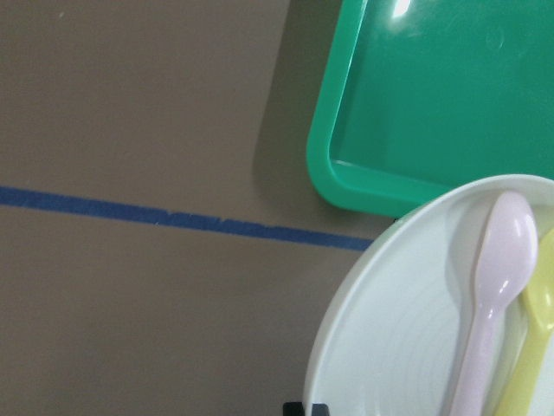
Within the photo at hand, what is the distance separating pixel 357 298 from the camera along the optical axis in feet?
0.523

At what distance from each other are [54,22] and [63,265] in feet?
0.430

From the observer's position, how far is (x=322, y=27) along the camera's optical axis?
246mm

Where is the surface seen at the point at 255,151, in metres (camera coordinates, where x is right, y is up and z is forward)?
(-0.013, 0.037, 0.253)

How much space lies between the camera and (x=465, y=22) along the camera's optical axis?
0.908ft

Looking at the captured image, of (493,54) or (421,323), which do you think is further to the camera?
(493,54)

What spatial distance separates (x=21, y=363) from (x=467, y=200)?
262mm

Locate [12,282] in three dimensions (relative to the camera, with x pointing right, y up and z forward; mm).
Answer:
(-150, -41, 227)

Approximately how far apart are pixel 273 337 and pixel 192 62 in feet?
0.636

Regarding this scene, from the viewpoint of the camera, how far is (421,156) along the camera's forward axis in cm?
29.3

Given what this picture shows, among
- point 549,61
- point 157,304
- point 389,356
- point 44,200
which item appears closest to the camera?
point 389,356

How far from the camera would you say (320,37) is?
24.8 centimetres

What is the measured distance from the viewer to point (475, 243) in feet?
0.577

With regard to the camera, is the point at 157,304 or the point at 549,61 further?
the point at 549,61

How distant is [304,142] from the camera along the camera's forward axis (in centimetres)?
26.2

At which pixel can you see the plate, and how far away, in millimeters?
[398, 329], 168 millimeters

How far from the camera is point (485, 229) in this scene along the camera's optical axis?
174 mm

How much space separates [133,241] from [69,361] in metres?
0.086
